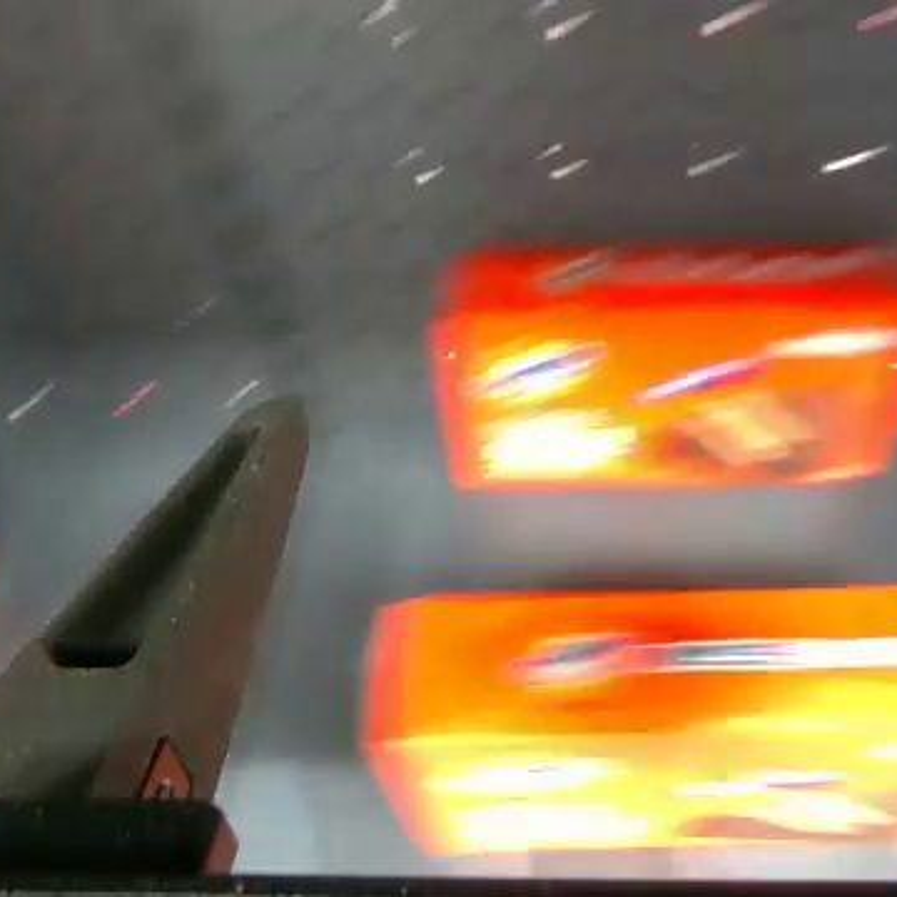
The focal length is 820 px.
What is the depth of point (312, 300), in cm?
35.6
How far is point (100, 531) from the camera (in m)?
0.39
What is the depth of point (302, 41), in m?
0.28
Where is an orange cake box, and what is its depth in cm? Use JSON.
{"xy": [649, 365], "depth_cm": 33.9}
